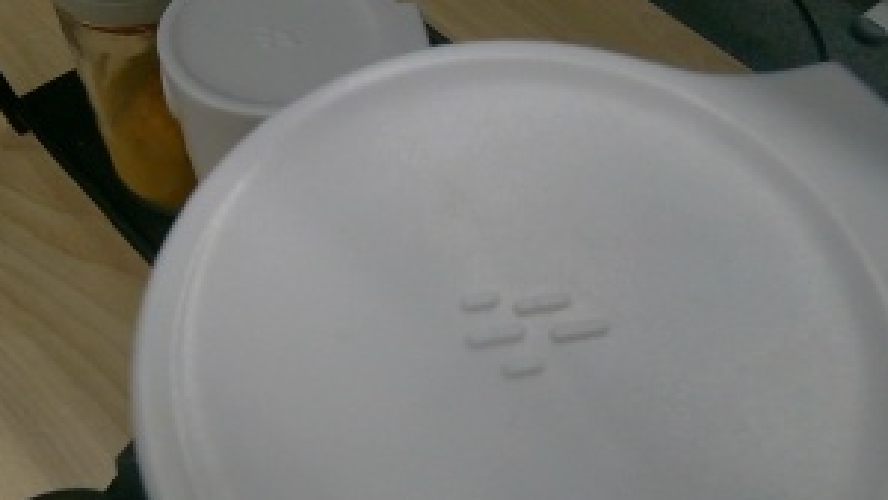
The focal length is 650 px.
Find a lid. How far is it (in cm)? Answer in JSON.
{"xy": [261, 34], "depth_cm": 16.6}
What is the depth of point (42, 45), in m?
0.35
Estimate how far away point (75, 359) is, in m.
0.27
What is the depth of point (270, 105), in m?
0.15
